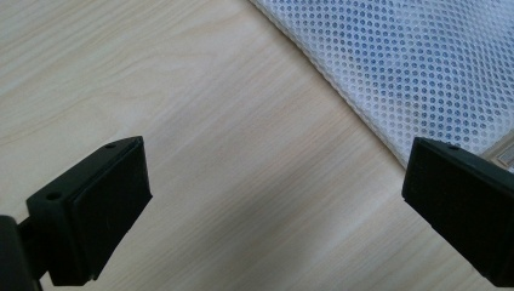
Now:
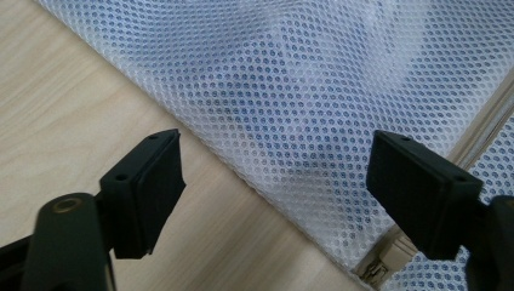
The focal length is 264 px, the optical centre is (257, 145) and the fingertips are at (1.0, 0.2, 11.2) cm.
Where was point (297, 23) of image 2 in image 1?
out of view
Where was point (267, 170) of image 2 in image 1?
[367, 92]
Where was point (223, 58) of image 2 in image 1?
out of view
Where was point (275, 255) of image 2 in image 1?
[362, 168]
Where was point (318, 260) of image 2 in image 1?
[399, 179]
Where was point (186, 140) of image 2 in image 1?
[295, 60]
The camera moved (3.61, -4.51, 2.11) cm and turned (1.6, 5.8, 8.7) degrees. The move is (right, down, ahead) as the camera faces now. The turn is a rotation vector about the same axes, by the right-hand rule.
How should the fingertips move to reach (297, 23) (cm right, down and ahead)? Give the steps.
Match in image 1: out of view, so can't triangulate
Estimated depth ≈ 14.6 cm
Right of the camera = (x - centre x) * depth / focal length = (297 - 257) * 14.6 / 264 = 2.2 cm
Down from the camera = (y - centre y) * depth / focal length = (23 - 145) * 14.6 / 264 = -6.7 cm
Offset = (right, down, depth) - fingertips = (2.2, -6.7, 14.6) - (1.0, 0.2, 11.2) = (1.2, -6.9, 3.4) cm
Between the fingers? no
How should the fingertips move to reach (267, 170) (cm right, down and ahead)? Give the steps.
Match in image 1: (367, 92)
Lens distortion: small
Corrected for the turn = (367, 92) rotated by (-1.6, -5.8, -8.7) degrees = (328, 88)
Shift in y = 88 - 170 = -82 px
Pixels from centre = 88 - 145 = -57 px
Depth = (focal length * move down - pixels from centre * move ahead) / shift = (264 * (-4.51) - (-57) * 2.11) / (-82) = (-1190.64 - (-120.27)) / (-82) = -1070.37 / (-82) = 13.1 cm
Right of the camera = (x - centre x) * depth / focal length = (267 - 257) * 13.1 / 264 = 0.5 cm
Down from the camera = (y - centre y) * depth / focal length = (170 - 145) * 13.1 / 264 = 1.2 cm
Offset = (right, down, depth) - fingertips = (0.5, 1.2, 13.1) - (1.0, 0.2, 11.2) = (-0.5, 1.0, 1.9) cm
Between the fingers? maybe
